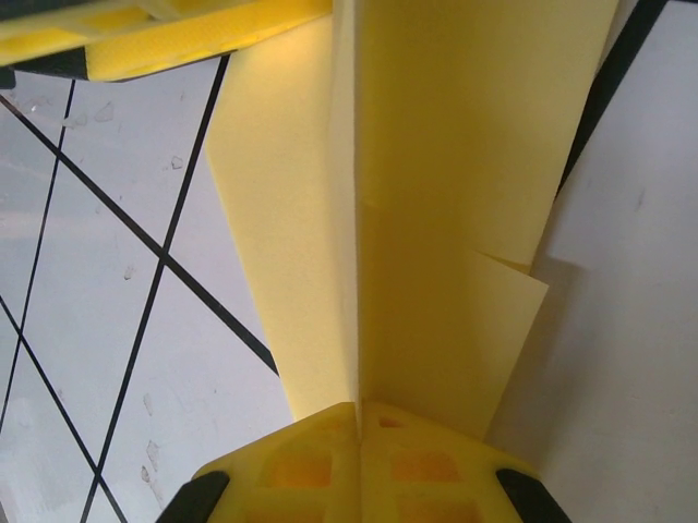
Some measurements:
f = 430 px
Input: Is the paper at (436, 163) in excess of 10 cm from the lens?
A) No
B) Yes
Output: A
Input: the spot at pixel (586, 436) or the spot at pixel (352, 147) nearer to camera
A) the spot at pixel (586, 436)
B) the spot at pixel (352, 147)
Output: A
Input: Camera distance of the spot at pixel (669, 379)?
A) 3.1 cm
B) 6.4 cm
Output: B
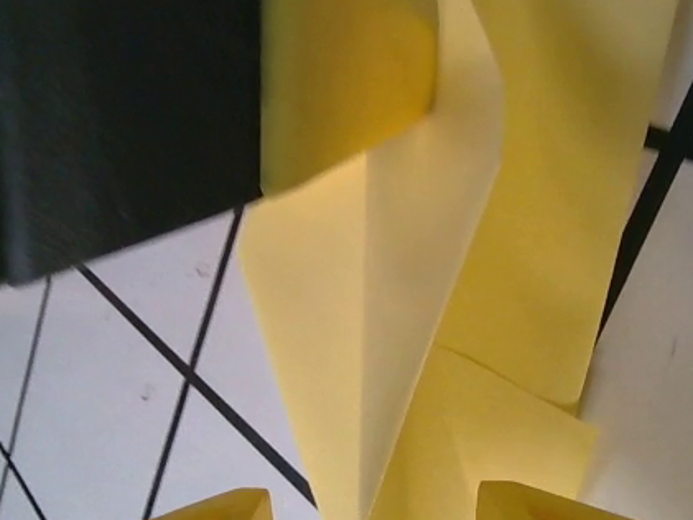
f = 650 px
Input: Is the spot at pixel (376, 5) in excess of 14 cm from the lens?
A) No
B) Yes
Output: A
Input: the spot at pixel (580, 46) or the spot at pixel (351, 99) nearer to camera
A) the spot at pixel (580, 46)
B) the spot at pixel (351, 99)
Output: B
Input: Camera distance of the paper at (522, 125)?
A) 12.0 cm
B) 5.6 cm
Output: A
